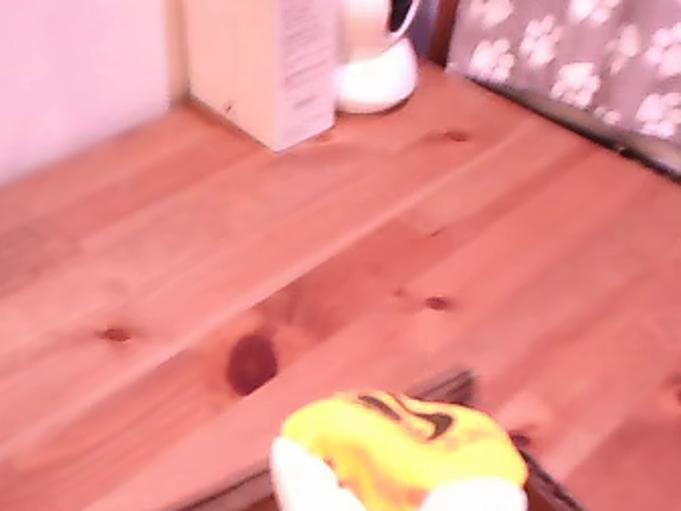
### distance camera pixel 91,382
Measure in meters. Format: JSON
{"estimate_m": 0.421}

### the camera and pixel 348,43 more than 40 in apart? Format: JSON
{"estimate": false}

